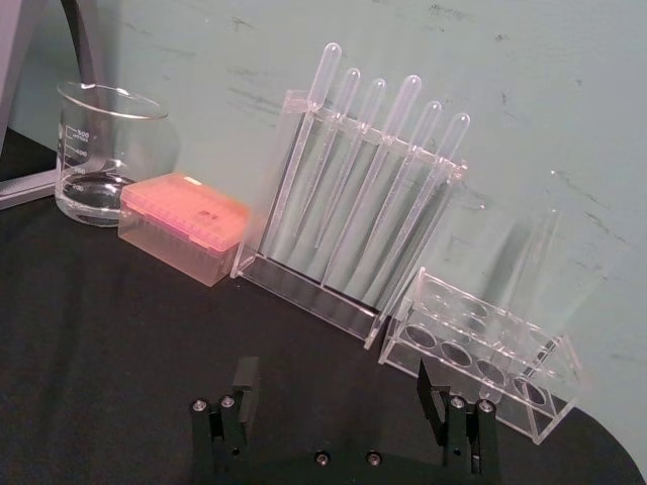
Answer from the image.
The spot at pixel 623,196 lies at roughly 332 mm from the camera.
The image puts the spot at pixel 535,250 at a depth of 368 mm.
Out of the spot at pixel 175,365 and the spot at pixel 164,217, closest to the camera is the spot at pixel 175,365.
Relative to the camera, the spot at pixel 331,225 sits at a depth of 419 mm.
